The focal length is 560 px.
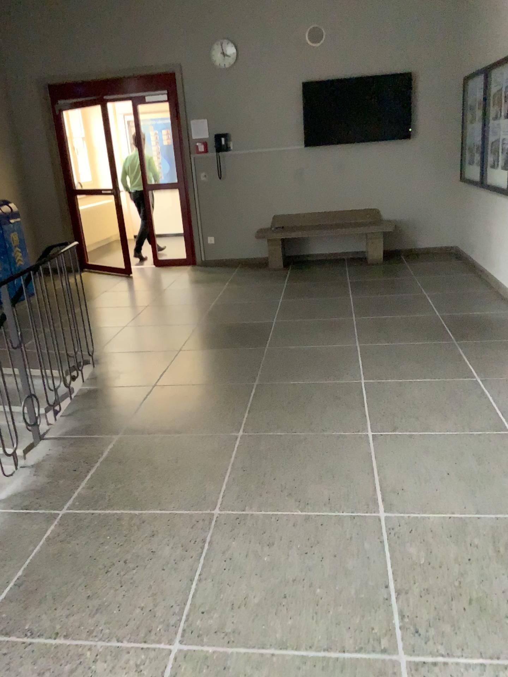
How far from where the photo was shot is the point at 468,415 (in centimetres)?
304

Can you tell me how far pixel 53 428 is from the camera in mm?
3279

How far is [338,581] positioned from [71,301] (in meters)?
2.68

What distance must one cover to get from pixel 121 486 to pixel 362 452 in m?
1.16

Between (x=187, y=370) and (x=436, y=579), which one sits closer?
(x=436, y=579)

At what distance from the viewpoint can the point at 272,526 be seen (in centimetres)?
226

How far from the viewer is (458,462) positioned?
2596 millimetres

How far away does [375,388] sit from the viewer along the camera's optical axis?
3.43m

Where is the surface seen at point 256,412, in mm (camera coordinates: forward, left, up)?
(3250, -22, -472)

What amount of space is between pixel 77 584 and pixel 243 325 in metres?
3.00

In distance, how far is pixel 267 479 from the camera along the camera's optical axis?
259 centimetres

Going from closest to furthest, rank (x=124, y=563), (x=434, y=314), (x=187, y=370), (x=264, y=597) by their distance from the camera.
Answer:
(x=264, y=597), (x=124, y=563), (x=187, y=370), (x=434, y=314)

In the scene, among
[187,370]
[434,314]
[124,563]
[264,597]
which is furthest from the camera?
[434,314]

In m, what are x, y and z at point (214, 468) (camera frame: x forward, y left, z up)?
(2.72, 0.19, -0.66)

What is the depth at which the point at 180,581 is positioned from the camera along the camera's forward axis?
6.57ft

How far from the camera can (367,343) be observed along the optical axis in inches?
165

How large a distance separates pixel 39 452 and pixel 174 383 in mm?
1022

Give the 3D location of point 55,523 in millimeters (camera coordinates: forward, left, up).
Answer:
(2383, 837, -817)

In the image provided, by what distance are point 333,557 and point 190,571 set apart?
0.52 meters

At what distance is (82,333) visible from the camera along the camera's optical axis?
3816 millimetres

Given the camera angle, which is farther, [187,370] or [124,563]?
[187,370]

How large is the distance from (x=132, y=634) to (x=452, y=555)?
1.14 meters
